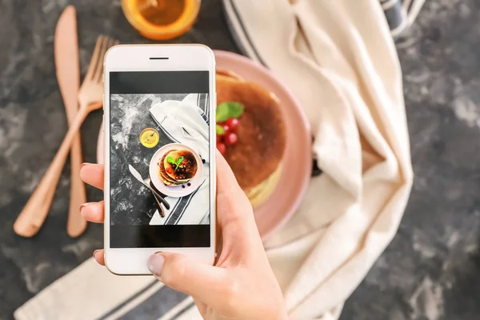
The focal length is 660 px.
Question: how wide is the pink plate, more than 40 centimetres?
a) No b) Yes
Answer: a) No

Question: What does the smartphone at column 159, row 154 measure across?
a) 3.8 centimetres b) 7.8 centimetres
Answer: b) 7.8 centimetres

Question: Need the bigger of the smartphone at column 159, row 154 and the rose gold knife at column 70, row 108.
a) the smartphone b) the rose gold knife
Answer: b) the rose gold knife

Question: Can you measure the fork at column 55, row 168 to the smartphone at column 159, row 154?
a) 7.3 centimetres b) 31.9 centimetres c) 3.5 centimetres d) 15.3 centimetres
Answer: d) 15.3 centimetres

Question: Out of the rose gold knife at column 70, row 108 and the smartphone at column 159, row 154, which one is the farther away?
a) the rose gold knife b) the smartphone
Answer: a) the rose gold knife

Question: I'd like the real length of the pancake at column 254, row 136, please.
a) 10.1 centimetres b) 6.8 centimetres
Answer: a) 10.1 centimetres

